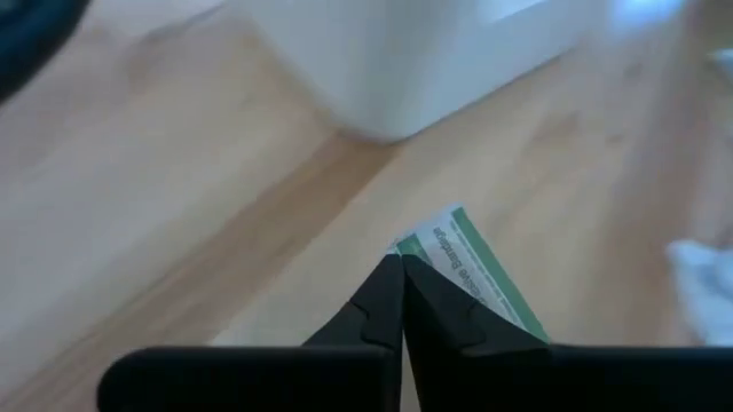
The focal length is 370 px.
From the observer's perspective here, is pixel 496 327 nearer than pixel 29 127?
Yes

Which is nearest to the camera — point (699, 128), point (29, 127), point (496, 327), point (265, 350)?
point (265, 350)

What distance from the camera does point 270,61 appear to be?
0.612ft

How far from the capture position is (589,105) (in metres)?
0.214

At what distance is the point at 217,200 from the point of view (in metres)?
0.142

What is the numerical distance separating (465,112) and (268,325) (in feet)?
0.459

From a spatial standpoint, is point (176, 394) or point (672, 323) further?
point (672, 323)

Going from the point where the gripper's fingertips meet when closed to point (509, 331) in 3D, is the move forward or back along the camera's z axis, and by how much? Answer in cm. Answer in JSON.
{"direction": "back", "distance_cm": 4.6}

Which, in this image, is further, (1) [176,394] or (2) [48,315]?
(2) [48,315]

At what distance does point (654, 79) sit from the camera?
24.0 centimetres

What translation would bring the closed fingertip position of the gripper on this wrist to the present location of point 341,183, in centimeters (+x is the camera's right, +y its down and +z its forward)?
(-2.1, -3.0, 4.7)

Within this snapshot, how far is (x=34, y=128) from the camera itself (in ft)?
0.475

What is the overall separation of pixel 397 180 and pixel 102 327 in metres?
0.117

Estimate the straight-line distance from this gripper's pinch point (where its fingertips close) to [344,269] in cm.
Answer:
3.4

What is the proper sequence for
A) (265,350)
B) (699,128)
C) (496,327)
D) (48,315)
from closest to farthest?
(265,350), (496,327), (48,315), (699,128)

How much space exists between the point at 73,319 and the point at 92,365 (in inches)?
0.64

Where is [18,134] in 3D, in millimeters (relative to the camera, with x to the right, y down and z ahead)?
(-136, -29, 142)

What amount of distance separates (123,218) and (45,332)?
41 millimetres

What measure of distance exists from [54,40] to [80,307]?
0.435 ft

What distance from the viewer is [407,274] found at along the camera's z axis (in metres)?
0.091

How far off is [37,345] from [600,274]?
0.660ft

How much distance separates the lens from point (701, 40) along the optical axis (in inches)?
11.03

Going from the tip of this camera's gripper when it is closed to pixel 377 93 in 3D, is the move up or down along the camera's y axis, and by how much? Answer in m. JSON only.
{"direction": "up", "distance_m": 0.066}

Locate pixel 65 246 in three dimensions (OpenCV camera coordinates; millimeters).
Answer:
(-102, 12, 124)

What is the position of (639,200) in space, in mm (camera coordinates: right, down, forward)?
(133, -4, 181)

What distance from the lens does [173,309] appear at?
0.120 metres

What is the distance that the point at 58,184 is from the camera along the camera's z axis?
0.134 meters
